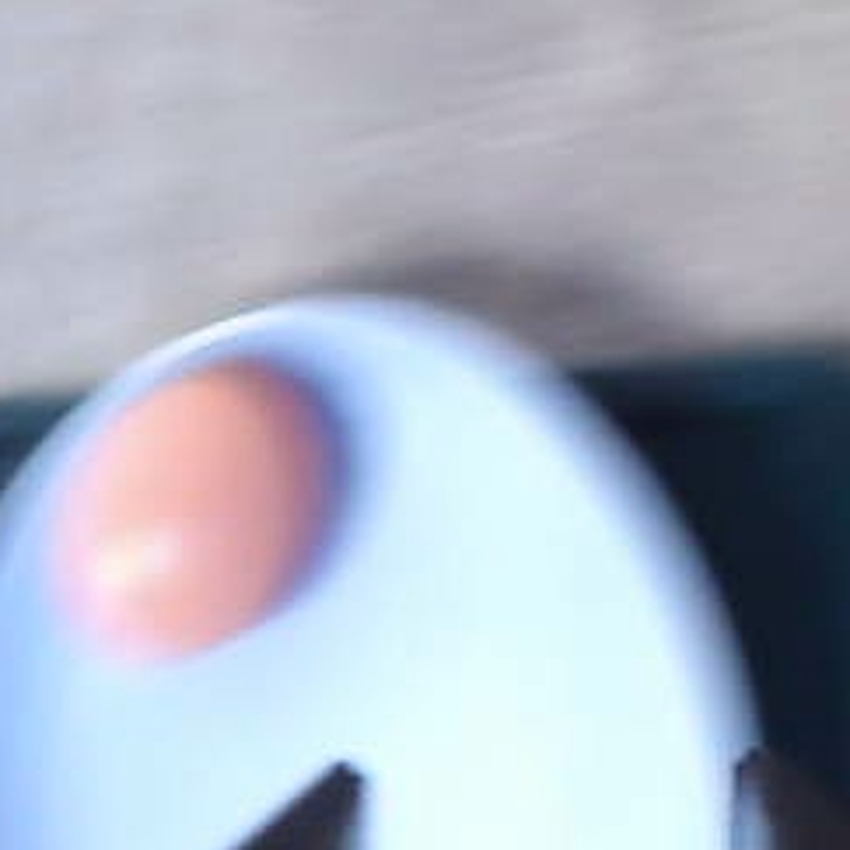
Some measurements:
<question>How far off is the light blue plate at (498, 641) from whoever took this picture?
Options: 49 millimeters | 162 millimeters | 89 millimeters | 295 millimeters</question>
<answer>295 millimeters</answer>
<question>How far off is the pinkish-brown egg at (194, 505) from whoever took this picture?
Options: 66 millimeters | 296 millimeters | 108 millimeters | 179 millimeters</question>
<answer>296 millimeters</answer>
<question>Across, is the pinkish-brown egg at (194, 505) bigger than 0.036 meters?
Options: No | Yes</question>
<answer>Yes</answer>
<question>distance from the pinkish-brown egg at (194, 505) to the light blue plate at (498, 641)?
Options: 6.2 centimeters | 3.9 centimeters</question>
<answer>6.2 centimeters</answer>
